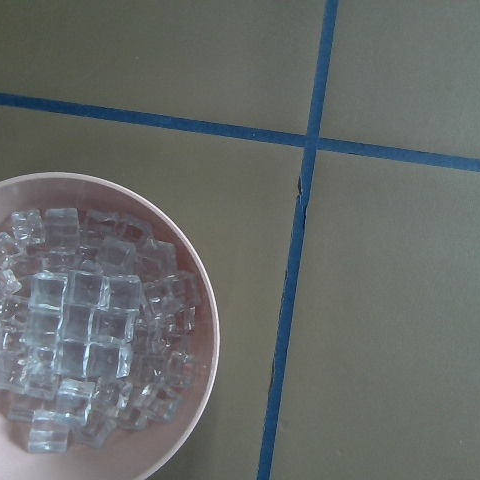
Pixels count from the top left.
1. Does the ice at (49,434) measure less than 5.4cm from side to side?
yes
